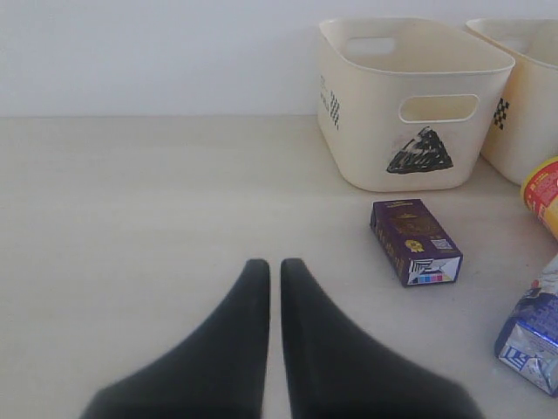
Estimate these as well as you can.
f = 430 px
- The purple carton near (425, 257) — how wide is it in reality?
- 5.4 cm.
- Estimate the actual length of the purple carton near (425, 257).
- 9.1 cm.
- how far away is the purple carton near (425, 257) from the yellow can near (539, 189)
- 16.8 cm.
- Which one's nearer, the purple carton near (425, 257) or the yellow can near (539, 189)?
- The purple carton.
